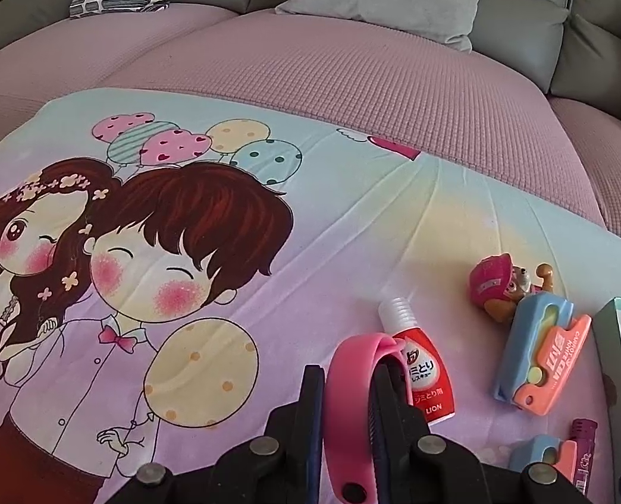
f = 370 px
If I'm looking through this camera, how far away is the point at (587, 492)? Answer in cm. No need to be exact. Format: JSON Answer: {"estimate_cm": 14}
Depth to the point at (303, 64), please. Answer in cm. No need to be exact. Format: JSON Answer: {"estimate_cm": 46}
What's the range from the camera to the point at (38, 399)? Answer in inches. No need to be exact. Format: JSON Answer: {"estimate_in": 6}
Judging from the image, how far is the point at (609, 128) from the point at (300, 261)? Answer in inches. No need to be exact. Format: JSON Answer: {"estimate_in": 30}
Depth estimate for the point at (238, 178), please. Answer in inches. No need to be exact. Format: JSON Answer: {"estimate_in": 11}
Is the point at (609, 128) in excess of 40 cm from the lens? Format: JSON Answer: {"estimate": true}
